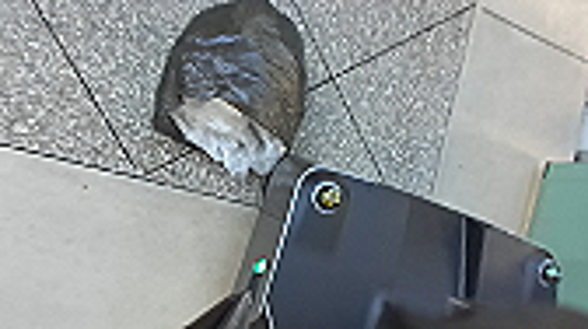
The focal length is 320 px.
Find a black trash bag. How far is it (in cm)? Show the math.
Location: (229, 96)
Edges: (177, 46), (300, 114)
Apparent span = √((300 - 177)² + (114 - 46)²) = 141 px
True span ≈ 29.1 cm
Depth = focal length · true span / apparent span = 320 · 29.1 / 141 = 66.0 cm
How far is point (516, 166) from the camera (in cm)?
107.8
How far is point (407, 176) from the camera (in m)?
1.008
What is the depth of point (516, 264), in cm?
68.8
